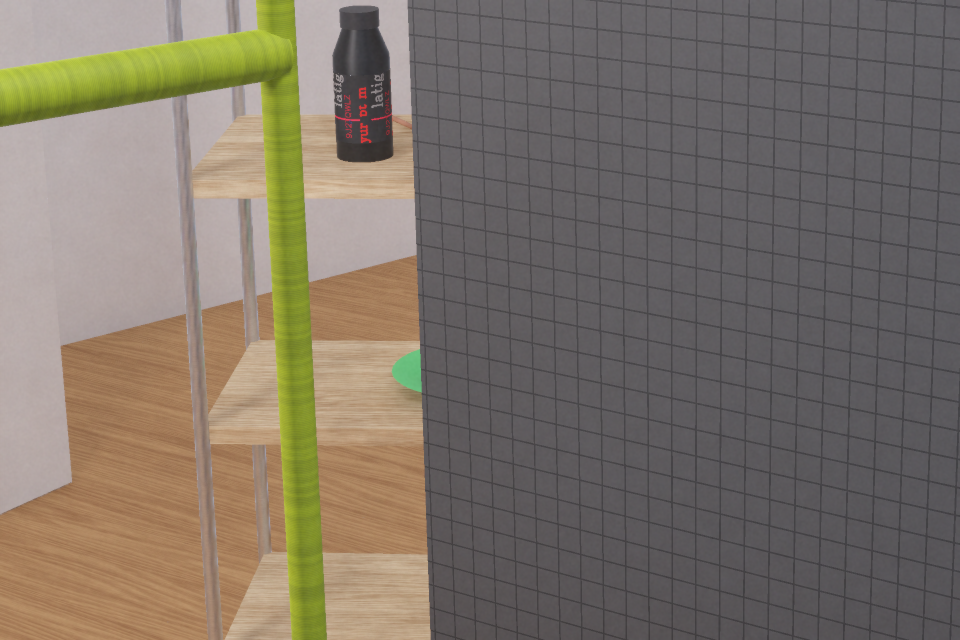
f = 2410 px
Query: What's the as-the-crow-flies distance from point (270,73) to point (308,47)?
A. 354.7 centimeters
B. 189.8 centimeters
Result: A. 354.7 centimeters
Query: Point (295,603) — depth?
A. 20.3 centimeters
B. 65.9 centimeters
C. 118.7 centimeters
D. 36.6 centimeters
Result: B. 65.9 centimeters
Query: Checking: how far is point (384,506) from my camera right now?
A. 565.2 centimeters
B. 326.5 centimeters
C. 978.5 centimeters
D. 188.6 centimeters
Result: B. 326.5 centimeters
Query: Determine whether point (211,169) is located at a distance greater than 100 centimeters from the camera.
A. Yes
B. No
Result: A. Yes
